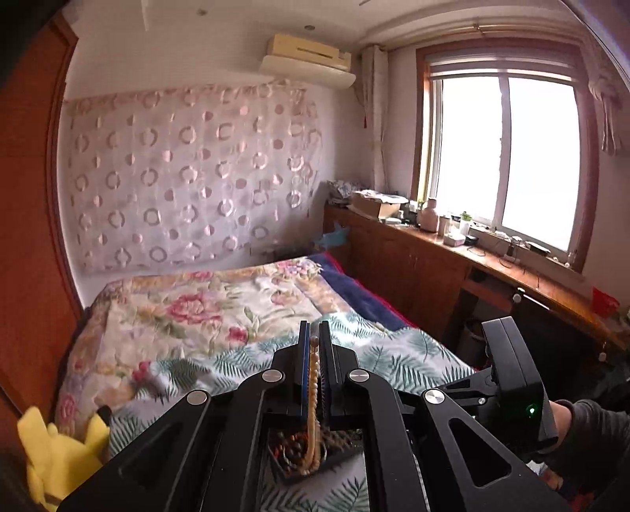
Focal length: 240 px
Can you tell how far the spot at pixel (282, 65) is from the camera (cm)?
145.4
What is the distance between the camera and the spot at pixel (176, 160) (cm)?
151.8
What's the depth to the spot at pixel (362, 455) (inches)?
10.4
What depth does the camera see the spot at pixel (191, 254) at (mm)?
1869
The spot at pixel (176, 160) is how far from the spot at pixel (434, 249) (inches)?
76.8
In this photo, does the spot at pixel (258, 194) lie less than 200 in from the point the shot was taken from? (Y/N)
Y
